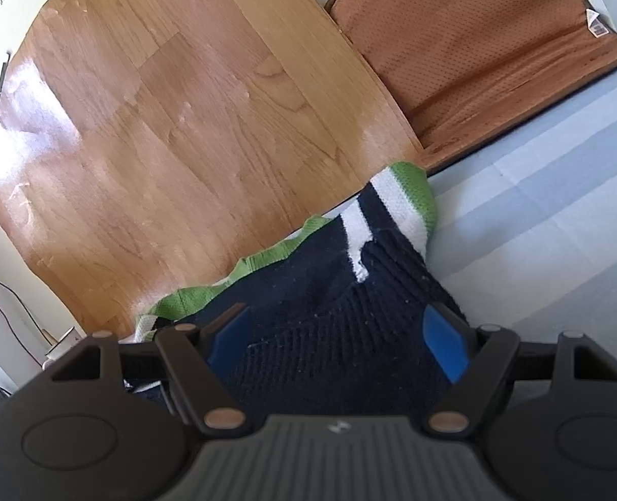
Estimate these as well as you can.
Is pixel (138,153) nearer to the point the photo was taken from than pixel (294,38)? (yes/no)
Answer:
no
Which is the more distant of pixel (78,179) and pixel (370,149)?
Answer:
Pixel (78,179) is deeper.
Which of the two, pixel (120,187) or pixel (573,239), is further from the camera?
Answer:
Looks like pixel (120,187).
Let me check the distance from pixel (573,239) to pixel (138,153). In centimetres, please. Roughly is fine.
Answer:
~48 centimeters
